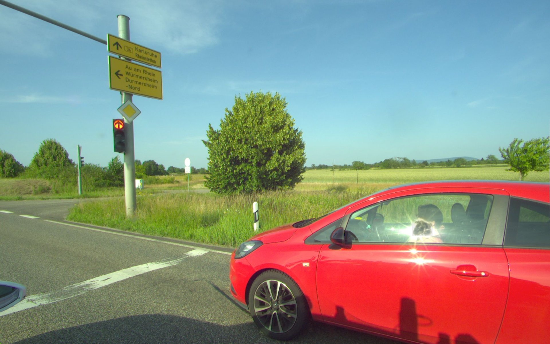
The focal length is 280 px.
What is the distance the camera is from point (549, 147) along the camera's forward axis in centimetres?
2036

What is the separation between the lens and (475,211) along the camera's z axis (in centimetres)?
266

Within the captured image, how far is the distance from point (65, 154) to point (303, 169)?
36.8 m

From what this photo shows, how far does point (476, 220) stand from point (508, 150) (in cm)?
2404

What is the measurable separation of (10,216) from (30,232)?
5068 millimetres

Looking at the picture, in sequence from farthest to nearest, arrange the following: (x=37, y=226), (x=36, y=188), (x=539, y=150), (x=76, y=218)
(x=36, y=188)
(x=539, y=150)
(x=76, y=218)
(x=37, y=226)

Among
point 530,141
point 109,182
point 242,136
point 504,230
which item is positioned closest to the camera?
point 504,230

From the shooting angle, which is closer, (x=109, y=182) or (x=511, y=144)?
(x=511, y=144)

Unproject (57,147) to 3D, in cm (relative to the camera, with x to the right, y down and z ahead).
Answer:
(-2998, -397, 3870)

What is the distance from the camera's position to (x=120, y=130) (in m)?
9.78

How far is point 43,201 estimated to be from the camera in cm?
1830

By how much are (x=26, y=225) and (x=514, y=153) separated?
96.0ft

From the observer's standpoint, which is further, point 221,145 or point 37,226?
point 221,145

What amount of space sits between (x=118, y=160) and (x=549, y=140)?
37829 mm

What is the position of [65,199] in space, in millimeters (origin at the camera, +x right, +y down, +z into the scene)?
(-14315, 1496, 19214)

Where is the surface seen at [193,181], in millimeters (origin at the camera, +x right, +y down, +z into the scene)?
(-19389, 828, 66452)

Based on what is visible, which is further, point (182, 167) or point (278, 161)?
point (182, 167)

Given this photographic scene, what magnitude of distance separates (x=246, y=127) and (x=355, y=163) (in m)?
25.6

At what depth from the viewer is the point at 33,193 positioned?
2444cm

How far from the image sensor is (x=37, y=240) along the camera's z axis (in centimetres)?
690

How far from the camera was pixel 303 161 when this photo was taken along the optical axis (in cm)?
1930

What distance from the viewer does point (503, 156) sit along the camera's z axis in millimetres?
21485

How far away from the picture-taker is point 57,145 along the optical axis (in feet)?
127
